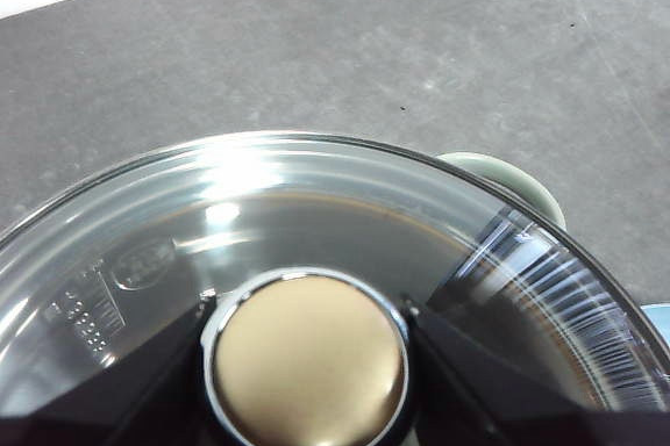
Q1. The lid at <198, 217> is the target. Which way does the tan knob at <309, 372> have to move in the image to reach it, right or left?
A1. left

Q2. From the lid at <198, 217>, which vertical direction in the image leads to the tan knob at <309, 372>? Say up or down.
A2. down

Q3. is the tan knob at <309, 372> narrow enough for a gripper opening of 6.8 centimeters? Return a boolean.
A3. True

